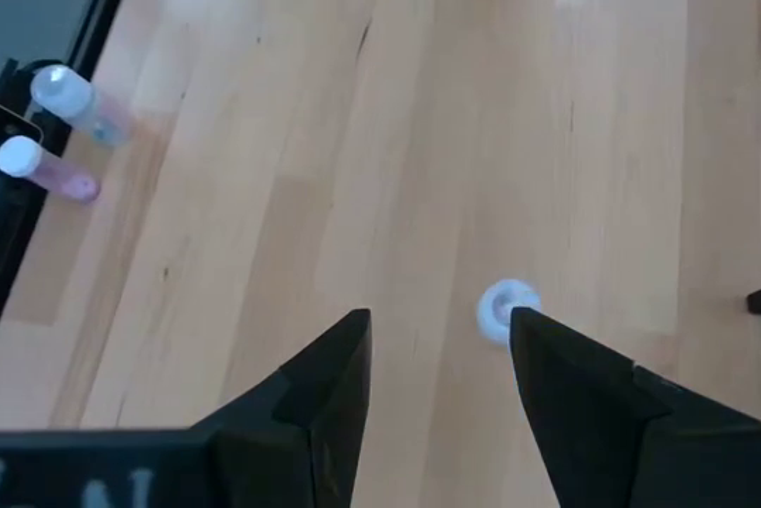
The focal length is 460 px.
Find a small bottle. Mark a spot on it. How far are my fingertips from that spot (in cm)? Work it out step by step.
Where the fingertips would meet: pixel (448, 328), depth ~ 10.9 cm
Small bottle: pixel (26, 161), depth ~ 29.7 cm
Forward = object depth - fingertip depth = 29.7 - 10.9 = 18.8 cm
Right of the fingertips ~ -25.9 cm
Down from the fingertips ~ -7.7 cm
Total distance = sqrt(forward**2 + right**2 + down**2) = sqrt(18.8**2 + (-25.9)**2 + (-7.7)**2) = 32.9 cm
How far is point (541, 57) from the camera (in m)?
0.338
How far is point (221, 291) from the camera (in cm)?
32.2
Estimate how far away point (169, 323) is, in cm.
32.1
